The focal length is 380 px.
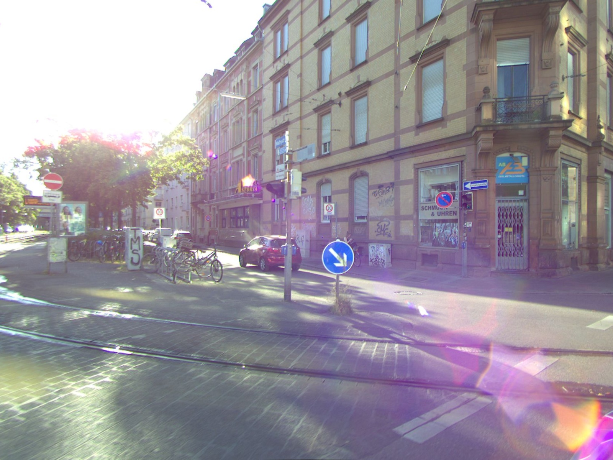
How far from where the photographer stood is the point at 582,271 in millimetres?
13158

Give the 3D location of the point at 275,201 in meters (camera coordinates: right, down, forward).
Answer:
(-2.22, -1.99, 27.13)

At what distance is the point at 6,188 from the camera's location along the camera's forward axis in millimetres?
79106

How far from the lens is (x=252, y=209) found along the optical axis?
3056cm

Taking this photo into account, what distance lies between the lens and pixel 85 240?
1932 cm

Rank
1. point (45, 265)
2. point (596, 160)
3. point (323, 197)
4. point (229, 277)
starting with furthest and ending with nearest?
point (323, 197) → point (45, 265) → point (596, 160) → point (229, 277)

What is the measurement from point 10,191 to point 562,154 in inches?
3787

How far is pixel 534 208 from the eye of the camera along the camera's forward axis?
41.9ft

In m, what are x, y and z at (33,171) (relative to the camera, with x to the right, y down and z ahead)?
(-24.61, -5.12, 34.60)

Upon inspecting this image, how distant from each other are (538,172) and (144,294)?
1263 centimetres

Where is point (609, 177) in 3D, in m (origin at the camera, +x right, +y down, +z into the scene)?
(12.80, -2.14, 15.91)

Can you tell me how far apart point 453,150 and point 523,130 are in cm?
231

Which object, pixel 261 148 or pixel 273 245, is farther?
pixel 261 148

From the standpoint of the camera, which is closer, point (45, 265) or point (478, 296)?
point (478, 296)

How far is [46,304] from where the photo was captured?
7960 millimetres

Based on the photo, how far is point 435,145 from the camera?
573 inches

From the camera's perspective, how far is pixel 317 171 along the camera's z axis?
21.8 metres

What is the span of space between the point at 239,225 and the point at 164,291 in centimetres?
2396

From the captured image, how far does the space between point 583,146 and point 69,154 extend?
1169 inches

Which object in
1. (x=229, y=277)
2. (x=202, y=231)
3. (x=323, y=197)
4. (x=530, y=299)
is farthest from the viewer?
(x=202, y=231)

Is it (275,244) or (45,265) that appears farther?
(45,265)

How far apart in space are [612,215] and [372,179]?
10378mm

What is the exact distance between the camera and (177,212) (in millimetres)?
53640
